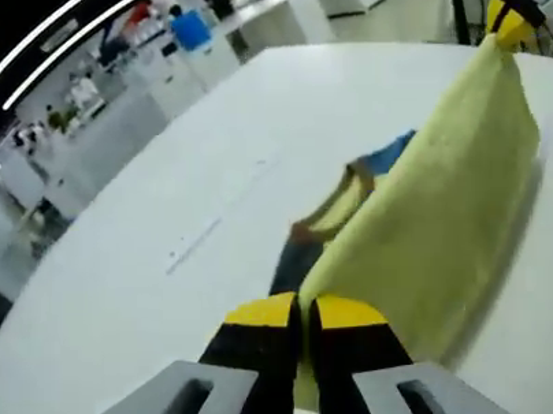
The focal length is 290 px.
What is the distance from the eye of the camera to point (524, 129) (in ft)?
0.680

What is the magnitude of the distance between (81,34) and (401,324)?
272.15 inches

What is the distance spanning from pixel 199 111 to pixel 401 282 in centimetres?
89.4

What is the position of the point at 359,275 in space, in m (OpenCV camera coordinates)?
(0.038, 0.033, 0.131)

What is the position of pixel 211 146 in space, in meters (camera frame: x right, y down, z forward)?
(-0.156, -0.140, 0.669)

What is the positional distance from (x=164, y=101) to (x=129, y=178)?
1.478 m

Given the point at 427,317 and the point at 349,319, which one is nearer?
the point at 349,319

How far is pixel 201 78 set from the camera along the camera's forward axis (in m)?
2.159

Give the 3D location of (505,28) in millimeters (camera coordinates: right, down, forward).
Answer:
(207, -157, 164)

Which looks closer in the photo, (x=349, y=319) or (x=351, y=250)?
(x=349, y=319)

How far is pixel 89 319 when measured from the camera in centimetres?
47.7

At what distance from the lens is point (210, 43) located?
82.92 inches

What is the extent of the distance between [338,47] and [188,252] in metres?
0.696

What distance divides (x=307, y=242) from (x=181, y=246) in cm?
23.8

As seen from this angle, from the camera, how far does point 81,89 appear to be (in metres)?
4.419

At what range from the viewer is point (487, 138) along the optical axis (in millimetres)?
176

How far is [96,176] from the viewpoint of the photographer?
77.40 inches

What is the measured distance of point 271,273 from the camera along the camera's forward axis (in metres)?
0.360

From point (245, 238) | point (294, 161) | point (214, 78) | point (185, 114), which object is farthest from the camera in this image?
point (214, 78)

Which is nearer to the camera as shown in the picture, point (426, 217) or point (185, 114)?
point (426, 217)

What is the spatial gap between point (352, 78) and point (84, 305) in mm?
785

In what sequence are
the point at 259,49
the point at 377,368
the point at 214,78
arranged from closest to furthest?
the point at 377,368
the point at 214,78
the point at 259,49

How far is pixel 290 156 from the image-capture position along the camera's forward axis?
1.638 feet
